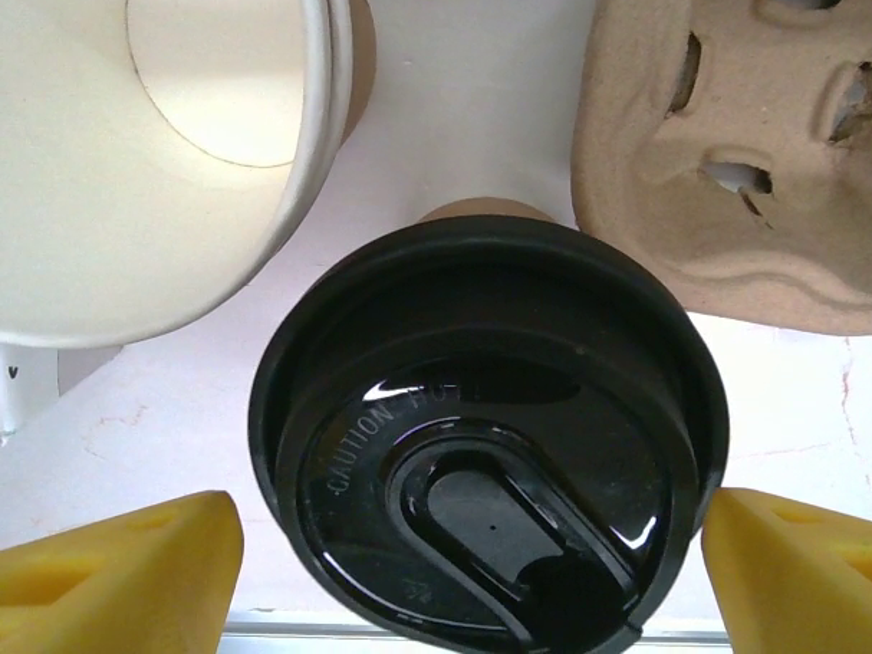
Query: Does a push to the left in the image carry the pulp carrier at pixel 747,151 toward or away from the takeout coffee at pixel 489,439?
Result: toward
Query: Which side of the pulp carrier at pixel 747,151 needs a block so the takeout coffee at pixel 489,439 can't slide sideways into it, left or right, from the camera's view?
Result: left
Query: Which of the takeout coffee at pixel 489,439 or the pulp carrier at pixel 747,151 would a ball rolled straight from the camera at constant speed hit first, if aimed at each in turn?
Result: the takeout coffee
